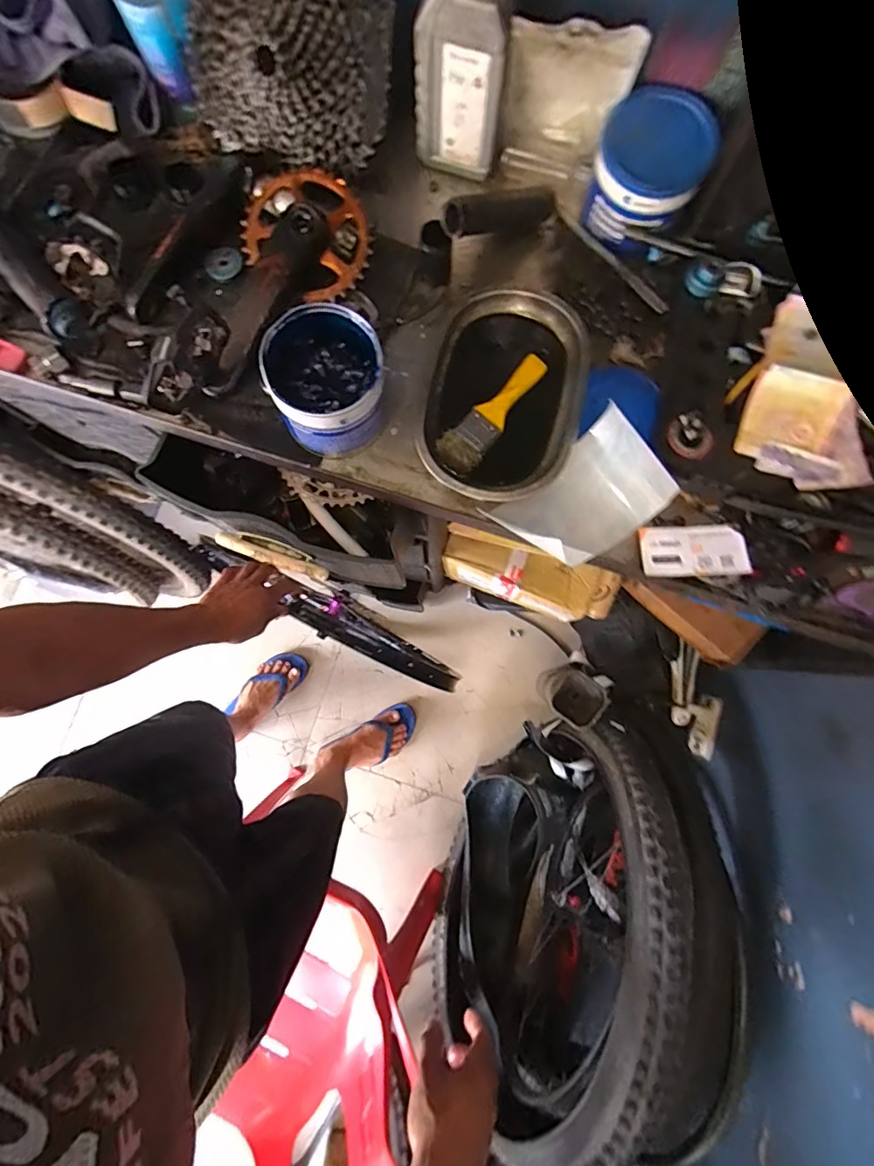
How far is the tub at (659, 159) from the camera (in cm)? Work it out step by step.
Opposite edges: (694, 92), (603, 243)
Physical size ≈ 17.3 cm
Apparent size = √((694 - 603)² + (243 - 92)²) = 176 px
Focal length ≈ 500 px
Distance from the camera = focal length · physical size / apparent size = 500 · 17.3 / 176 = 49.1 cm
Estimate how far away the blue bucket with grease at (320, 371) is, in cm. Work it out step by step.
Opposite edges: (320, 303), (320, 455)
Physical size ≈ 14.0 cm
Apparent size = 455 - 303 = 152 px
Distance from the camera = focal length · physical size / apparent size = 500 · 14.0 / 152 = 46.1 cm
